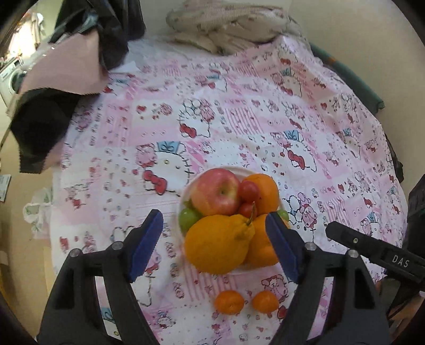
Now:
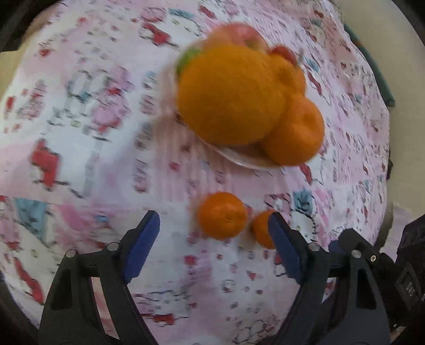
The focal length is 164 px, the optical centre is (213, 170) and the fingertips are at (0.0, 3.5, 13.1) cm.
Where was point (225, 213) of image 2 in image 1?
[228, 303]
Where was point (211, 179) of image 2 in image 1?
[220, 282]
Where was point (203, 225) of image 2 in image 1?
[218, 309]
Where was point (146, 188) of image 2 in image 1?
[183, 295]
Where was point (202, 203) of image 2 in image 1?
[216, 298]
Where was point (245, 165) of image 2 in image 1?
[238, 273]
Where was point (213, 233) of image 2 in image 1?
[226, 312]
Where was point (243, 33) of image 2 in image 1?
[217, 180]
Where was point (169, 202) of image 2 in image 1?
[198, 300]
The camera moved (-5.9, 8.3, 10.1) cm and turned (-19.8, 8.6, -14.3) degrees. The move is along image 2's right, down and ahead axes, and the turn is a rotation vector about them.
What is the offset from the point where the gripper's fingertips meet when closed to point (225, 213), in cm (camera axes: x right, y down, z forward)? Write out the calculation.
In image 1: (228, 303)
Lens distortion: too large to triangulate
Estimated depth ≈ 13.1 cm
Right of the camera ≈ 0.9 cm
Down from the camera ≈ 3.6 cm
Offset = (right, down, depth) - fingertips = (0.9, 3.6, 13.1) - (0.0, 3.5, 13.1) = (0.9, 0.1, 0.0) cm
Would closing now pinch that exact spot? yes
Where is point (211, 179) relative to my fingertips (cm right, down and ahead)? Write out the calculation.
In image 1: (220, 282)
Lens distortion: too large to triangulate
Estimated depth ≈ 16.5 cm
Right of the camera = (x - centre x) · depth / focal length = (211 - 213) · 16.5 / 164 = -0.2 cm
Down from the camera = (y - centre y) · depth / focal length = (179 - 170) · 16.5 / 164 = 0.9 cm
Offset = (right, down, depth) - fingertips = (-0.2, 0.9, 16.5) - (0.0, 3.5, 13.1) = (-0.2, -2.6, 3.4) cm
Would closing now pinch that exact spot? no
